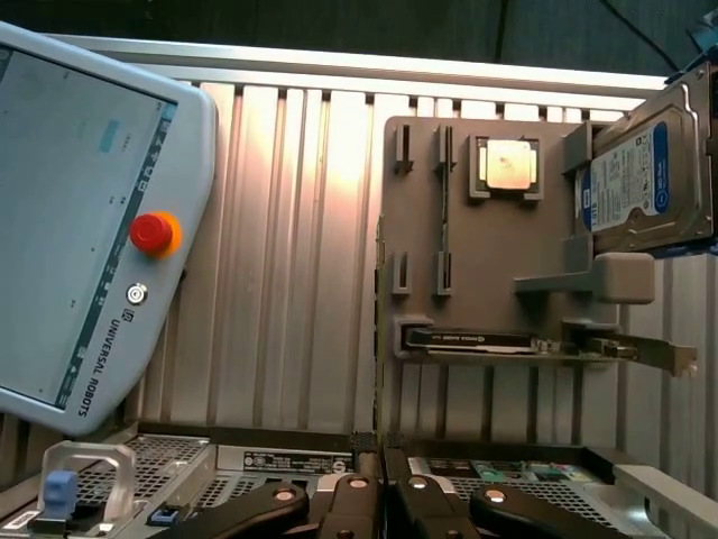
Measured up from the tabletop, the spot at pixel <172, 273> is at 3.6 cm.
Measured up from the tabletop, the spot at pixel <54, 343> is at 2.7 cm.
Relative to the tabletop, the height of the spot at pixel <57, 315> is 2.7 cm.
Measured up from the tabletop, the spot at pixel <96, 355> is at 3.2 cm.
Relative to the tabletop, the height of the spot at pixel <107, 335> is 3.3 cm.
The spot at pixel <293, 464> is 1.6 cm above the tabletop.
